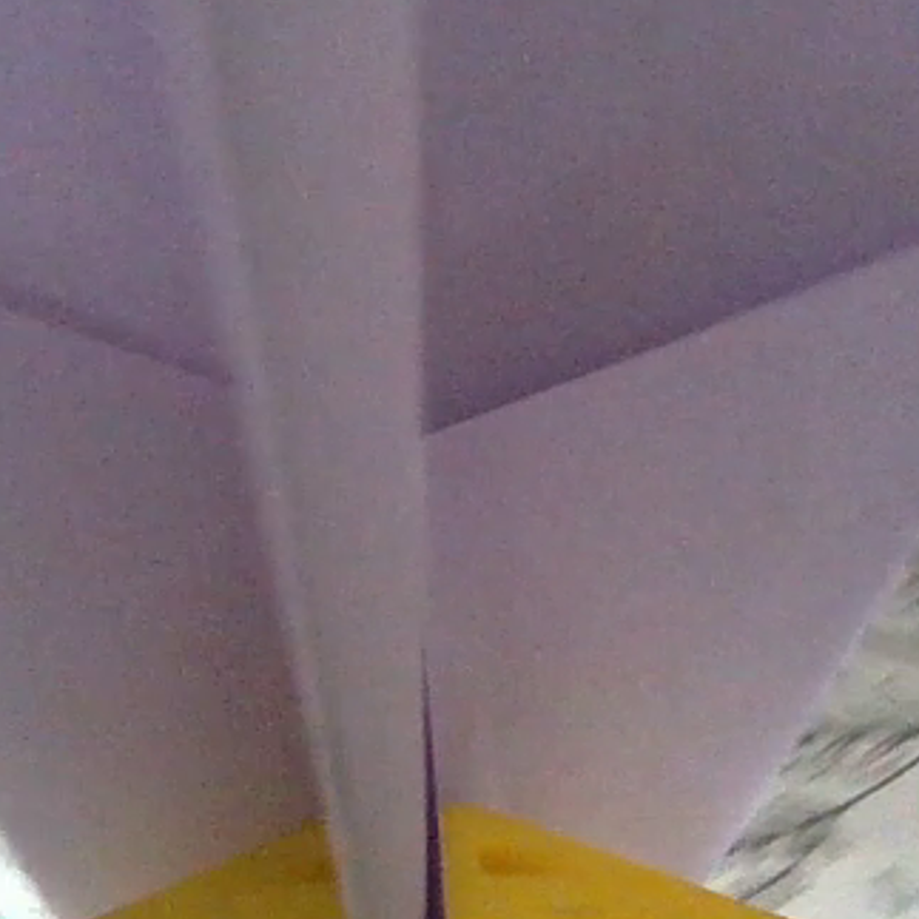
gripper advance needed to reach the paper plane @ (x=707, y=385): 0.8 centimetres.
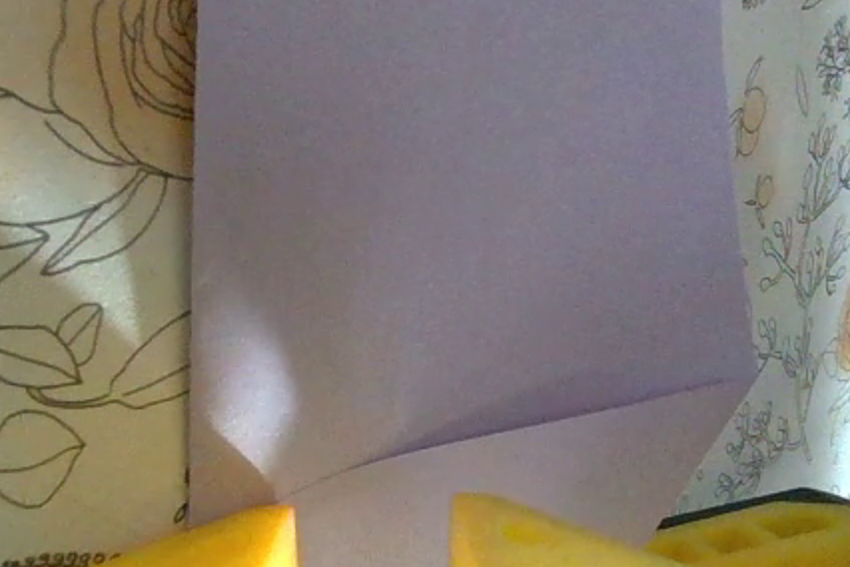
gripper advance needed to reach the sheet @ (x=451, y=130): 2.5 centimetres.
